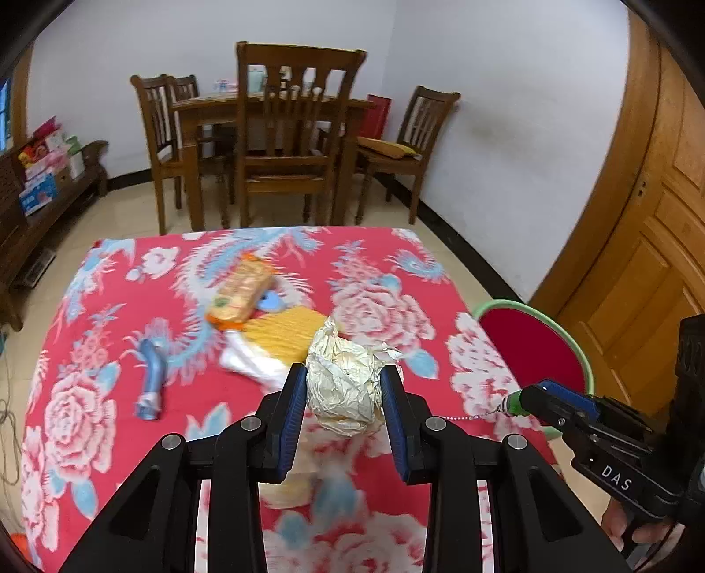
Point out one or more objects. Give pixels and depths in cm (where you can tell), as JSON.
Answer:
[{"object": "thin bead chain", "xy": [467, 416]}, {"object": "biscuit pack", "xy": [240, 291], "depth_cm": 26.6}, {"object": "blue tube", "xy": [149, 383], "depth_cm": 18.7}, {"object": "floral cloth", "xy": [87, 396]}, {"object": "crumpled paper wad", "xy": [346, 374], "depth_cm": 10.9}]

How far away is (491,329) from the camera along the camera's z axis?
43.4cm

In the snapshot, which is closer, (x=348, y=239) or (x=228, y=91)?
(x=348, y=239)

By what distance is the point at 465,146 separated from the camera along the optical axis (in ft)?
4.188

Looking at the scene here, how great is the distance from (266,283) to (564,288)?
1276 mm

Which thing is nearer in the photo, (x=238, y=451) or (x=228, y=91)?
(x=238, y=451)

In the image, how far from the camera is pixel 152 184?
1806 millimetres

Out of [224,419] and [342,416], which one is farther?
[224,419]

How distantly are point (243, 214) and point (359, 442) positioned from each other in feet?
3.349

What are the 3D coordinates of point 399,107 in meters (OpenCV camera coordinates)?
(0.404, -1.464, 1.651)

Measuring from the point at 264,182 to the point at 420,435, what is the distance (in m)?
1.039

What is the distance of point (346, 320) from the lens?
0.297 meters

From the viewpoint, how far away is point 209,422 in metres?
0.189

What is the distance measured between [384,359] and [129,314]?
29.3cm

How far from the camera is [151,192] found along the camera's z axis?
168.0cm

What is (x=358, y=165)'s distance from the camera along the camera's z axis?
1.412 metres

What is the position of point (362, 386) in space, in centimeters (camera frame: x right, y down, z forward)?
(0.7, 3.5, 10.9)

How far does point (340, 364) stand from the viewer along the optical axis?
113 mm
